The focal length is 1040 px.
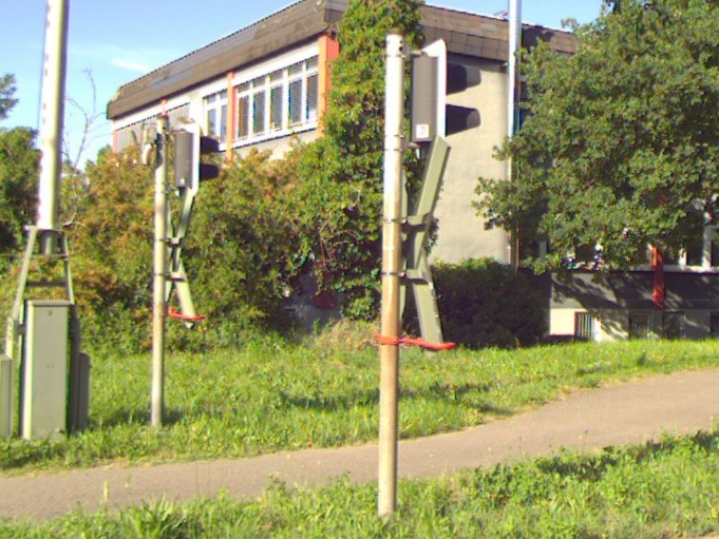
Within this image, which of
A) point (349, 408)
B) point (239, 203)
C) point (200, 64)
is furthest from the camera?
point (200, 64)

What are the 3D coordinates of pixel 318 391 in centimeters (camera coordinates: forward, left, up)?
(1208, 46, -136)

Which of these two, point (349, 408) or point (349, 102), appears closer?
point (349, 408)

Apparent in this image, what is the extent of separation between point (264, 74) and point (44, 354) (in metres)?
21.8

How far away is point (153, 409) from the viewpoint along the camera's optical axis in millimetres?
9845

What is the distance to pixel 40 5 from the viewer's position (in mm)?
9059

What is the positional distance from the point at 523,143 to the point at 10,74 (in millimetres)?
20803

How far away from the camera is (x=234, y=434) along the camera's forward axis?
379 inches

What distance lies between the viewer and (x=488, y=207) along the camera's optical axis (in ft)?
92.8

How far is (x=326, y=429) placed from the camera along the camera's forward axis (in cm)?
1002

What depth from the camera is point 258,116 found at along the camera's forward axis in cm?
3590

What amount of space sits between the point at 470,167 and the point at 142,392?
18574 millimetres

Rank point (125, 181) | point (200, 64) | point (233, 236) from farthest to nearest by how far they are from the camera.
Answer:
point (200, 64)
point (125, 181)
point (233, 236)

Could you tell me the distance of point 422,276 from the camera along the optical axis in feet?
19.6

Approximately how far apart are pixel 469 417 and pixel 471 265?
1307 centimetres

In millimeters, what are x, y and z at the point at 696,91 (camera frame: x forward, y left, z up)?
(19945, -6587, 3343)

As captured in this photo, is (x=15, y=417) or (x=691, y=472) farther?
(x=15, y=417)

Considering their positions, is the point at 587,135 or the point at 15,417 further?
the point at 587,135

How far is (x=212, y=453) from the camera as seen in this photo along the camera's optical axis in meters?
9.03

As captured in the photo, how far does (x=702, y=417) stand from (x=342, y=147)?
9.93 metres

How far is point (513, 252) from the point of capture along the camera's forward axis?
30225 mm

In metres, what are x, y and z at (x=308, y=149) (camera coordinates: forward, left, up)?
(19.82, 0.95, 2.19)

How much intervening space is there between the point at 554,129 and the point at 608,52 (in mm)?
1925
